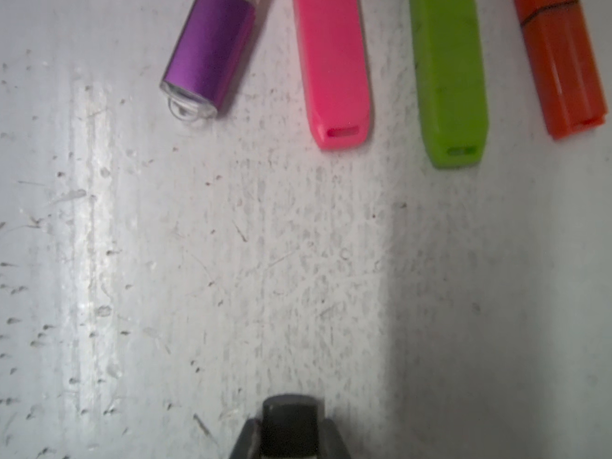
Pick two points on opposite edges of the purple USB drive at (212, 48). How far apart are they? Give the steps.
Actual span ≈ 1.7 cm
Opposite edges: (180, 36), (238, 59)
Span in pixels = √((238 - 180)² + (59 - 36)²) = 62 px
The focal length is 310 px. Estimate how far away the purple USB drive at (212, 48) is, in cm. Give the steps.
Depth = focal length · actual span / span in pixels = 310 · 1.7 / 62 = 8.5 cm
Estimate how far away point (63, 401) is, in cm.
9.2
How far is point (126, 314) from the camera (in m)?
0.09
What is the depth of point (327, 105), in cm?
9.2
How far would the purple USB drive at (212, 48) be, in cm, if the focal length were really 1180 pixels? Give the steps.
Depth = focal length · actual span / span in pixels = 1180 · 1.7 / 62 = 32.4 cm
